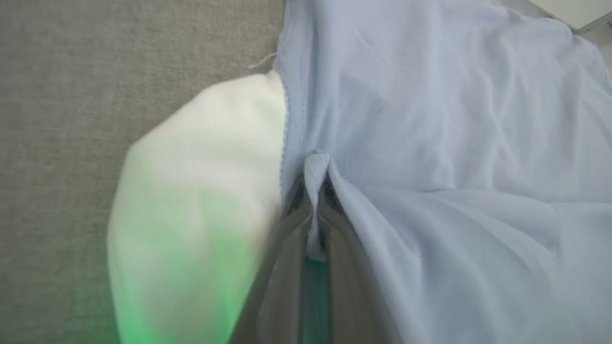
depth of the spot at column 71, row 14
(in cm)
Roughly 7.3 centimeters.

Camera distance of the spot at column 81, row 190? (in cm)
Roughly 6.5 centimeters.

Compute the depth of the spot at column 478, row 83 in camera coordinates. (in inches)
Roughly 6.2 inches.

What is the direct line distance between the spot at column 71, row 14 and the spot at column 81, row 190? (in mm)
Roughly 61 millimeters.

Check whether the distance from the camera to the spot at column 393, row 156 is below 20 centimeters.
Yes.

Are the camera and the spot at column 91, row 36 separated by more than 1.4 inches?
Yes.

